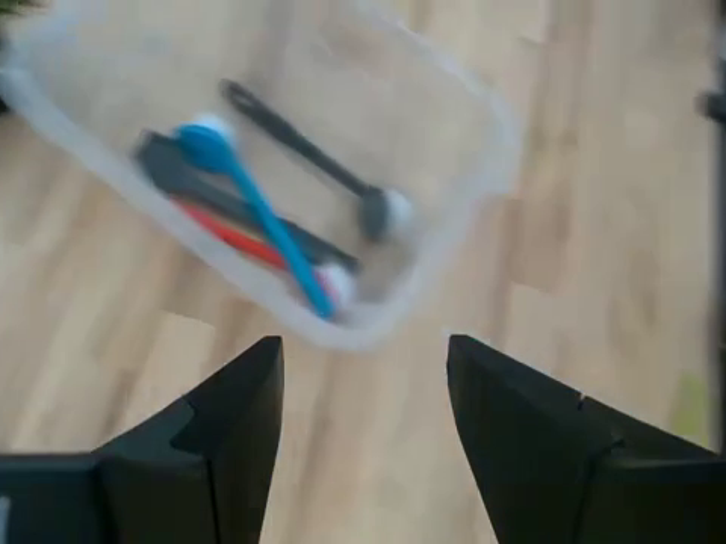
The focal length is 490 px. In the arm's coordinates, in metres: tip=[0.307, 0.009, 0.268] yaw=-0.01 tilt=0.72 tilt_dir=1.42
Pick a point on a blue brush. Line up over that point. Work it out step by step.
Blue brush: at (204, 136)
Going straight down, the gripper lands at: (294, 432)
Error right in the picture ≈ -0.078 m
Error up in the picture ≈ 0.217 m
Picture right, in the arm's axes = (cos(yaw), sin(yaw)) = (cos(-0.01), sin(-0.01)) = (1.000, -0.010)
Picture up, in the arm's axes = (-sin(yaw), cos(yaw)) = (0.010, 1.000)
Move = error right × picture right + error up × picture up = -0.078 × (1.000, -0.010) + 0.217 × (0.010, 1.000) = (-0.076, 0.218) m
Goal = tip + move = (0.307, 0.009) + (-0.076, 0.218) = (0.231, 0.227) m
Length of the move = √((-0.076)² + 0.218²) = 0.231 m
Lined up already (within 0.02 m)? 0.231 ≥ 0.02, so no
